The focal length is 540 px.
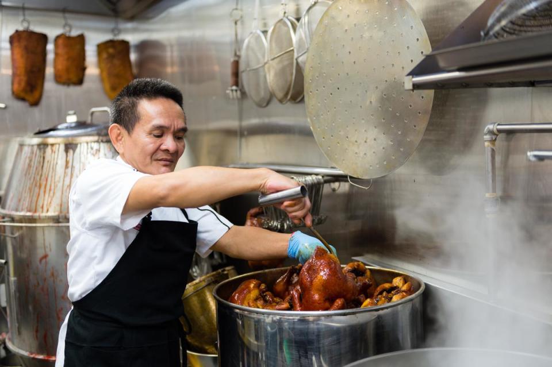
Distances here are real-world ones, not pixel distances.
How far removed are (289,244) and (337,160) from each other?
315 millimetres

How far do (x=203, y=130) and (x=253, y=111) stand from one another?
716mm

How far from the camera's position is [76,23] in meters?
4.29

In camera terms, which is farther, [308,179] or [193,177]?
[308,179]

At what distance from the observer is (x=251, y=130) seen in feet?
9.57

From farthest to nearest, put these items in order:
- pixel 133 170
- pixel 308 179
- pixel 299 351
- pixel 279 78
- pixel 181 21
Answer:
pixel 181 21, pixel 279 78, pixel 308 179, pixel 133 170, pixel 299 351

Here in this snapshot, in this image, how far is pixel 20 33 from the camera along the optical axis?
390cm

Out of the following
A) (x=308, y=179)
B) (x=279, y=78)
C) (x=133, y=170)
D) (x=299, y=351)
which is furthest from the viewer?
(x=279, y=78)

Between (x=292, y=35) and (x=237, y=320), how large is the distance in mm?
1290

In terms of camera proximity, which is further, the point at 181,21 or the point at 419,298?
the point at 181,21

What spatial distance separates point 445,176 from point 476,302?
0.39 metres

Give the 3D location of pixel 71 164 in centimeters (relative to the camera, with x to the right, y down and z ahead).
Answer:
(-99, -9, 263)

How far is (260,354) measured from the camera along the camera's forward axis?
1367mm

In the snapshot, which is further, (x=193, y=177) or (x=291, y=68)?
(x=291, y=68)

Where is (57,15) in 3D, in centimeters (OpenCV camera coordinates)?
(-170, -131, 421)

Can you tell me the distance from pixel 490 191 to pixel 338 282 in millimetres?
472

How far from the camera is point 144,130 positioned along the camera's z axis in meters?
1.63

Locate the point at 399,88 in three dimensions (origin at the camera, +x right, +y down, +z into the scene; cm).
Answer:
(36, -28, 157)

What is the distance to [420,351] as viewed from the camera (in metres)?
1.20

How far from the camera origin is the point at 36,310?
104 inches

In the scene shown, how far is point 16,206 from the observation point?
2.71 metres

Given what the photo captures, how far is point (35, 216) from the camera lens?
8.57 ft

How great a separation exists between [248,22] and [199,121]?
91 cm
